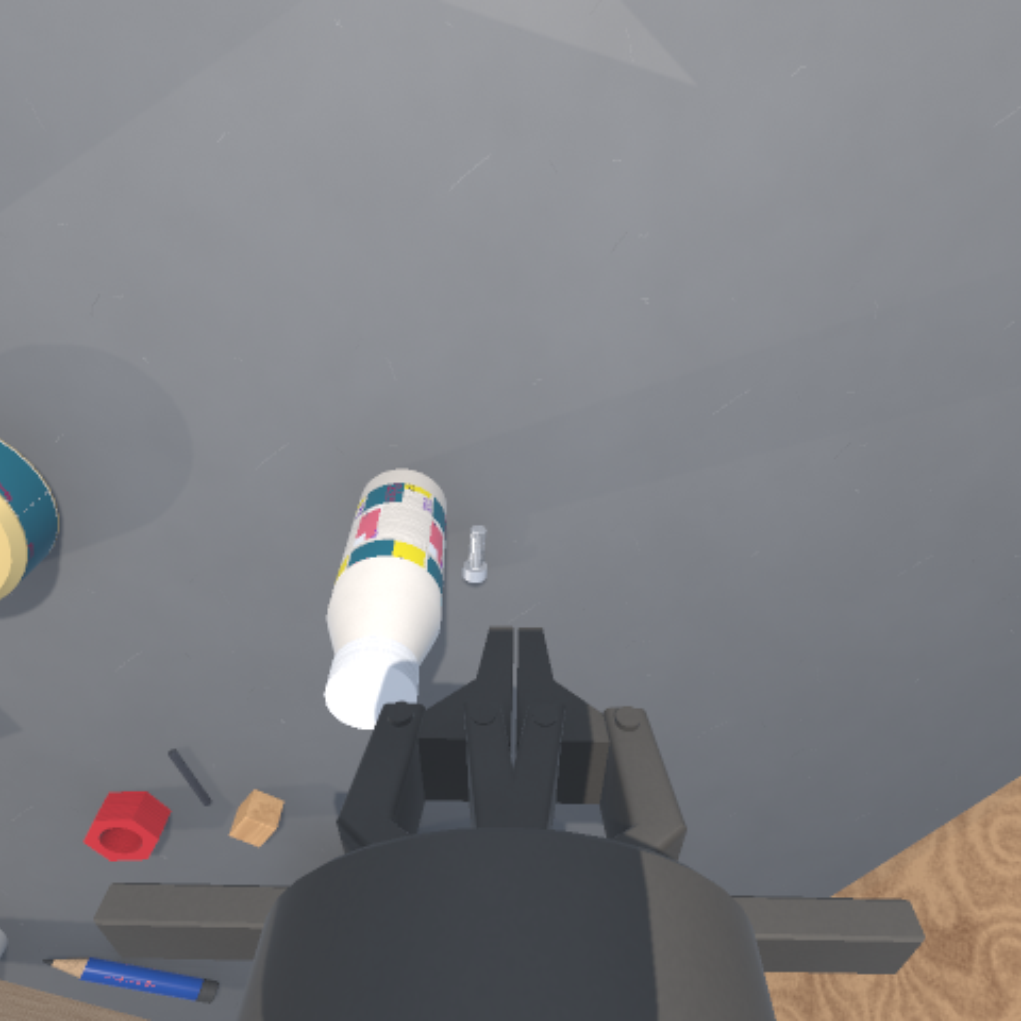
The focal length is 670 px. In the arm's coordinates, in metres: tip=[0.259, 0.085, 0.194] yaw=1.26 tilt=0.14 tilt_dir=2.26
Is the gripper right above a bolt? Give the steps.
Bolt: pixel (475, 556)
Going straight down, the gripper lands at: (490, 388)
Gap right in the image ≈ -0.008 m
Gap up in the image ≈ -0.086 m
Image right, in the arm's axes = (cos(yaw), sin(yaw)) = (cos(1.26), sin(1.26)) = (0.306, 0.952)
Image up, in the arm's axes = (-sin(yaw), cos(yaw)) = (-0.952, 0.306)
Move = gap right · image right + gap up · image up = -0.008 · (0.306, 0.952) + (-0.086) · (-0.952, 0.306) = (0.079, -0.034) m
New position = tip + move = (0.259, 0.085) + (0.079, -0.034) = (0.338, 0.051) m
Distance to move = √(0.079² + (-0.034)²) = 0.086 m
Lined up (within 0.02 m)? 0.086 ≥ 0.02, so no
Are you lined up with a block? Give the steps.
Block: pixel (256, 817)
Going straight down, the gripper lands at: (490, 388)
Gap right in the image ≈ -0.145 m
Gap up in the image ≈ -0.266 m
Image right, in the arm's axes = (cos(yaw), sin(yaw)) = (cos(1.26), sin(1.26)) = (0.306, 0.952)
Image up, in the arm's axes = (-sin(yaw), cos(yaw)) = (-0.952, 0.306)
Move = gap right · image right + gap up · image up = -0.145 · (0.306, 0.952) + (-0.266) · (-0.952, 0.306) = (0.209, -0.219) m
New position = tip + move = (0.259, 0.085) + (0.209, -0.219) = (0.468, -0.134) m
Distance to move = √(0.209² + (-0.219)²) = 0.303 m
Lined up (within 0.02 m)? 0.303 ≥ 0.02, so no
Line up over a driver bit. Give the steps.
Driver bit: pixel (190, 777)
Going straight down, the gripper lands at: (490, 388)
Gap right in the image ≈ -0.184 m
Gap up in the image ≈ -0.245 m
Image right, in the arm's axes = (cos(yaw), sin(yaw)) = (cos(1.26), sin(1.26)) = (0.306, 0.952)
Image up, in the arm's axes = (-sin(yaw), cos(yaw)) = (-0.952, 0.306)
Move = gap right · image right + gap up · image up = -0.184 · (0.306, 0.952) + (-0.245) · (-0.952, 0.306) = (0.177, -0.250) m
New position = tip + move = (0.259, 0.085) + (0.177, -0.250) = (0.436, -0.165) m
Distance to move = √(0.177² + (-0.250)²) = 0.306 m
Already lined up (within 0.02 m)? 0.306 ≥ 0.02, so no
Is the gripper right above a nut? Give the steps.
Nut: pixel (130, 815)
Going straight down, the gripper lands at: (490, 388)
Gap right in the image ≈ -0.217 m
Gap up in the image ≈ -0.259 m
Image right, in the arm's axes = (cos(yaw), sin(yaw)) = (cos(1.26), sin(1.26)) = (0.306, 0.952)
Image up, in the arm's axes = (-sin(yaw), cos(yaw)) = (-0.952, 0.306)
Move = gap right · image right + gap up · image up = -0.217 · (0.306, 0.952) + (-0.259) · (-0.952, 0.306) = (0.180, -0.286) m
New position = tip + move = (0.259, 0.085) + (0.180, -0.286) = (0.439, -0.201) m
Distance to move = √(0.180² + (-0.286)²) = 0.338 m
Lined up (within 0.02 m)? 0.338 ≥ 0.02, so no
